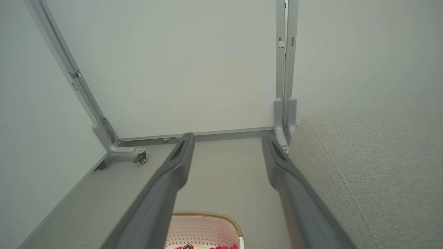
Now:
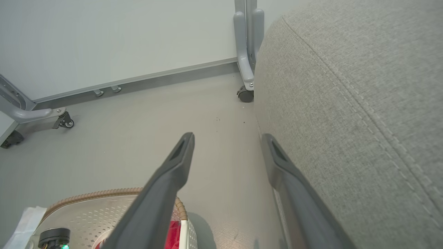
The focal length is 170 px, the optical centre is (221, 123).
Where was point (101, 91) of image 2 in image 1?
[167, 139]
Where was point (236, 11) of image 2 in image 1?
[277, 98]
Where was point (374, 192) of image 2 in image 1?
[342, 215]
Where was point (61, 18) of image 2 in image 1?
[161, 92]
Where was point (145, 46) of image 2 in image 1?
[209, 113]
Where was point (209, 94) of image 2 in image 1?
[250, 152]
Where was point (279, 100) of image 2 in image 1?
[305, 169]
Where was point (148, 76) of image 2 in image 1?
[205, 133]
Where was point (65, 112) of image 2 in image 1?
[144, 151]
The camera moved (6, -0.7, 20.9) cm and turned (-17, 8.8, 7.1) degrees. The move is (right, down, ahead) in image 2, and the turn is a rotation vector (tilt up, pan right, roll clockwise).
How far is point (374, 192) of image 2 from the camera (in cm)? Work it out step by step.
Same point in image 1: (342, 215)
Lens distortion: too large to triangulate
Depth by eye ≈ 10.3 cm
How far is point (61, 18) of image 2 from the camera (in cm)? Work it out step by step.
Same point in image 1: (161, 92)
Lens distortion: too large to triangulate
Depth by eye ≈ 51.1 cm
